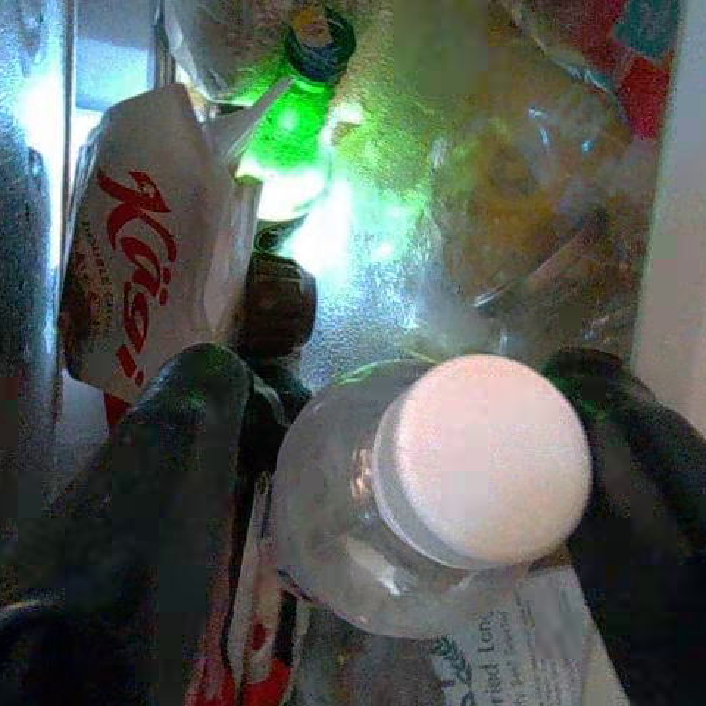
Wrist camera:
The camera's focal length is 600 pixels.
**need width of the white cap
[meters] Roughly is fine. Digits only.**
0.03

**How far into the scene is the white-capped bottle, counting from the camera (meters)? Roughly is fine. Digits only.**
0.07

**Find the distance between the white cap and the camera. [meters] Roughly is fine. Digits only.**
0.07

